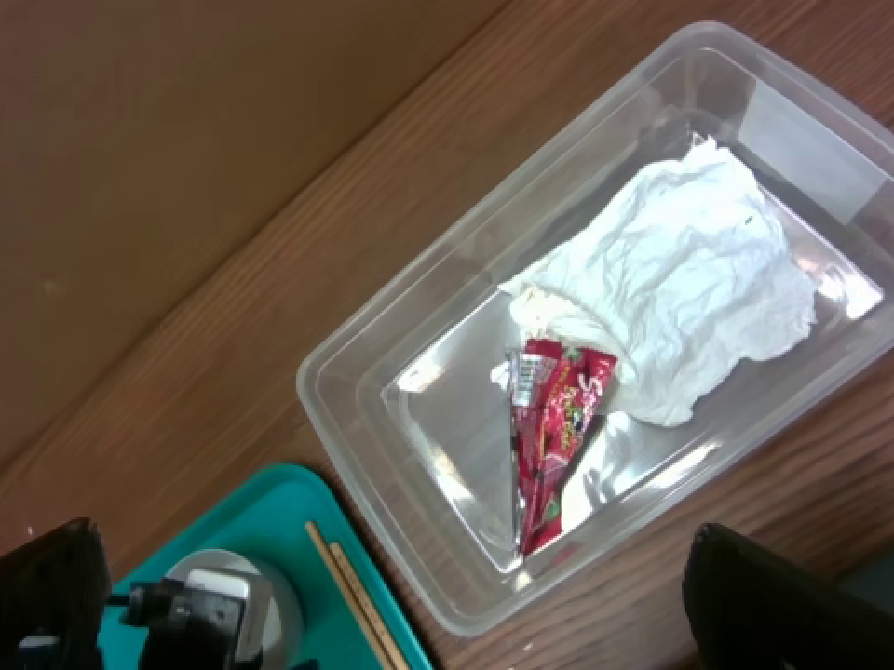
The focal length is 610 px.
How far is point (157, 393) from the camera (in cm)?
55.9
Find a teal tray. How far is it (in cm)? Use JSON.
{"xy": [252, 527], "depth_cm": 48.8}
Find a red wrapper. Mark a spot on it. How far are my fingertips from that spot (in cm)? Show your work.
Where the fingertips would meet: pixel (391, 554), depth: about 9.5 cm
Red wrapper: pixel (561, 375), depth: about 36.5 cm
Ahead = object depth - fingertip depth = 36.5 - 9.5 = 27.0 cm
Right of the fingertips: about 10.2 cm
Down from the fingertips: about -0.9 cm
Total distance = sqrt(ahead^2 + right^2 + down^2) = sqrt(27.0^2 + 10.2^2 + (-0.9)^2) = 28.9 cm
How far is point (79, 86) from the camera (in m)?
0.359
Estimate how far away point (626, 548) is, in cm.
38.3
